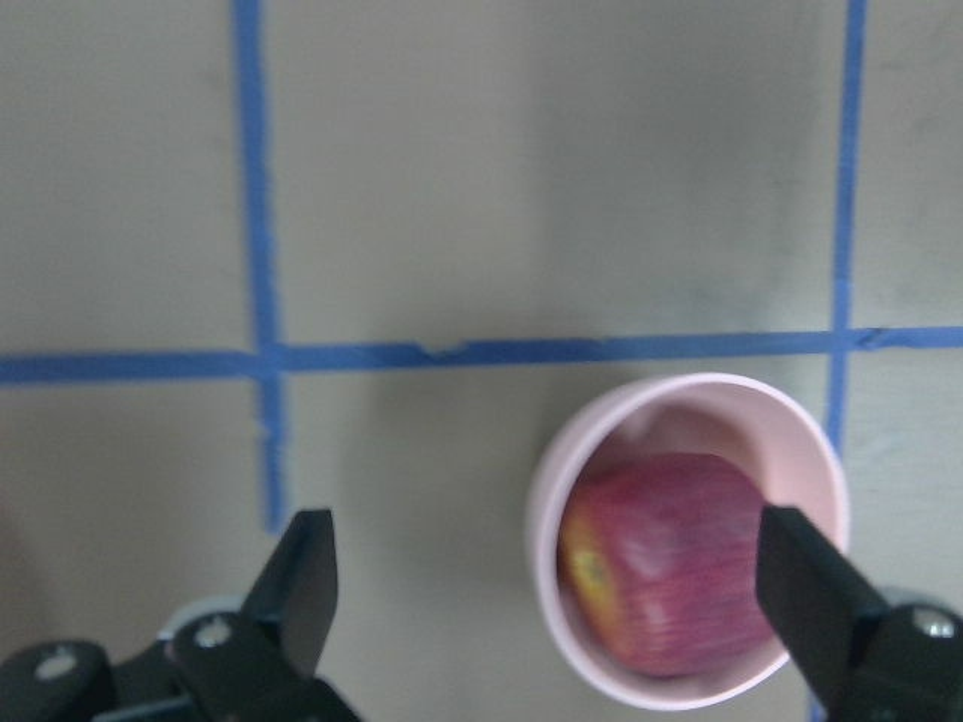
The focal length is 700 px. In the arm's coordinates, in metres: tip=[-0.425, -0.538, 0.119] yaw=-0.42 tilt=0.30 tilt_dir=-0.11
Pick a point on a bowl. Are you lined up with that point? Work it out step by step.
Bowl: pixel (733, 417)
Spot straight below the gripper: (447, 428)
Offset right in the image: about 0.113 m
Offset up in the image: about -0.001 m
Image right, in the arm's axes = (cos(yaw), sin(yaw)) = (cos(-0.42), sin(-0.42)) = (0.913, -0.408)
Image up, in the arm's axes = (-sin(yaw), cos(yaw)) = (0.408, 0.913)
Move = offset right * image right + offset up * image up = 0.113 * (0.913, -0.408) + (-0.001) * (0.408, 0.913) = (0.103, -0.047) m
Target = tip + move = (-0.425, -0.538) + (0.103, -0.047) = (-0.322, -0.585) m
Length of the move = sqrt(0.103^2 + (-0.047)^2) = 0.113 m
Lined up (within 0.02 m)? 0.113 >= 0.02, so no
